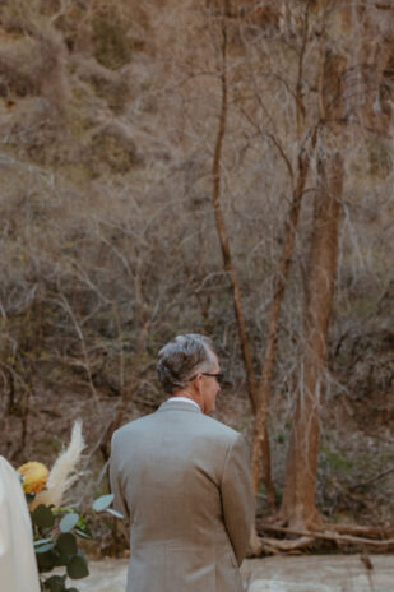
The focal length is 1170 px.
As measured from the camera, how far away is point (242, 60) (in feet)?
51.1

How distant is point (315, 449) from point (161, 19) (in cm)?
1519

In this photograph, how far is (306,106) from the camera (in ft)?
54.5

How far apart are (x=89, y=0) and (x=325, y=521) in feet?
55.5

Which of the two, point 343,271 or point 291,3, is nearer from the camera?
point 291,3

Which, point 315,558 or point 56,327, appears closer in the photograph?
point 315,558

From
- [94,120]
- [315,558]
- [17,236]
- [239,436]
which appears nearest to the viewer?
[239,436]

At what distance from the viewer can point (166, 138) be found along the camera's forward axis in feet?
72.5

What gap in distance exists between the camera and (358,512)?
17.9 meters

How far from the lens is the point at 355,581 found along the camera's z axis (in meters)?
13.5

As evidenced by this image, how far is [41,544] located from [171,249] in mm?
15054

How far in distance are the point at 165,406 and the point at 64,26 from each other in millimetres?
25440

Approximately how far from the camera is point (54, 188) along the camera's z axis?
17822 mm

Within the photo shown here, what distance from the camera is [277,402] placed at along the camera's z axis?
18.0m

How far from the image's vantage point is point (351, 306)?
20697 millimetres

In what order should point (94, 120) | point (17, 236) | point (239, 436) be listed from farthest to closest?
point (94, 120), point (17, 236), point (239, 436)

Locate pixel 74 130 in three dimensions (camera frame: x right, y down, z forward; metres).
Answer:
(-2.60, -3.48, 25.03)

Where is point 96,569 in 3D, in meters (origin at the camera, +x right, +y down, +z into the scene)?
(-1.24, 3.38, 14.25)

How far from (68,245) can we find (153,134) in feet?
19.2

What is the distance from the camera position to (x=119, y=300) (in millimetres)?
19219

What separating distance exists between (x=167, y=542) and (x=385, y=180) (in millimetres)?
15408

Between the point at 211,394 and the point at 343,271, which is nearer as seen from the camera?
the point at 211,394

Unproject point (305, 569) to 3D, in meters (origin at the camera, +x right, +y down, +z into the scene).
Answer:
(1.35, 3.39, 14.45)
